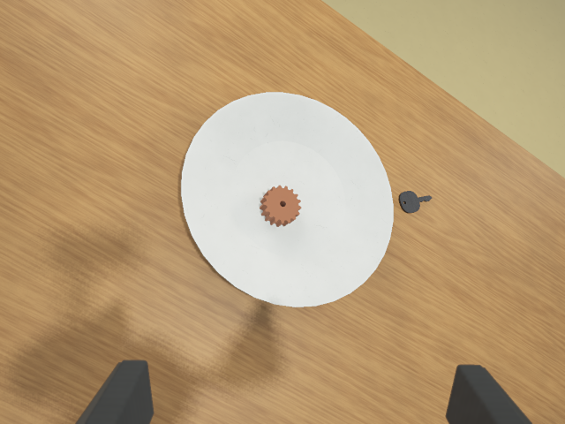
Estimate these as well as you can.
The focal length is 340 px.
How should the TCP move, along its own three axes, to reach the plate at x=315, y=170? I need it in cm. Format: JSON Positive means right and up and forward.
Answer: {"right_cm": 3.3, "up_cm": 2.1, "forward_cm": 28.7}
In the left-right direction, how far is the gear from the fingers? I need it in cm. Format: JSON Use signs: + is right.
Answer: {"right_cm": -0.7}
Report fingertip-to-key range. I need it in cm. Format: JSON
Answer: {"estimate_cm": 34.5}
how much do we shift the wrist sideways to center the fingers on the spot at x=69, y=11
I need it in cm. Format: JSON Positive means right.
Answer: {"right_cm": -22.5}
